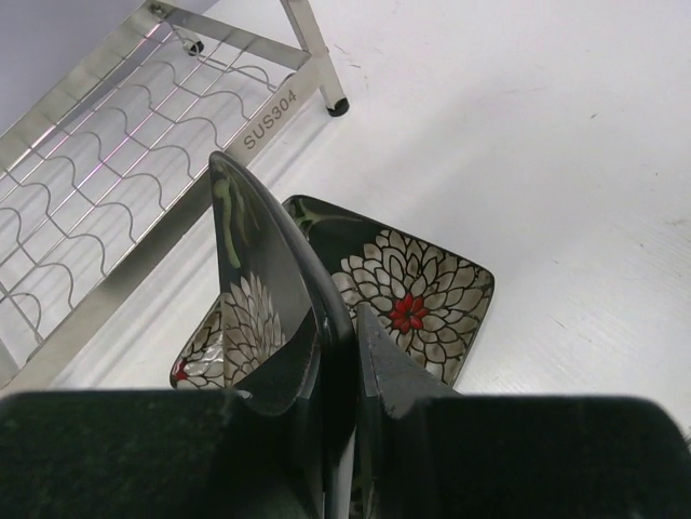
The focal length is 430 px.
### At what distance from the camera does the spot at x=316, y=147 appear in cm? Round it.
The spot at x=316, y=147 sits about 42cm away.

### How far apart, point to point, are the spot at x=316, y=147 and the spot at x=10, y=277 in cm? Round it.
It comes to 35cm.

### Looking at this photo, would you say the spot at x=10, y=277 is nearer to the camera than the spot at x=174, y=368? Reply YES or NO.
NO

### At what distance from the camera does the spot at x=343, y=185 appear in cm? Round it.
Roughly 39cm from the viewpoint.

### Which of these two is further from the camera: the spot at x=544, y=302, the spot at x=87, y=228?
The farther one is the spot at x=87, y=228.

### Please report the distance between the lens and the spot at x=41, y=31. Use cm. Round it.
Depth: 50cm.

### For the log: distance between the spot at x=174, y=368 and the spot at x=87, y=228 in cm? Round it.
My estimate is 18cm.

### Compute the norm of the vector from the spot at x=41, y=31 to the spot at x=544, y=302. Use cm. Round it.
Roughly 63cm in a straight line.

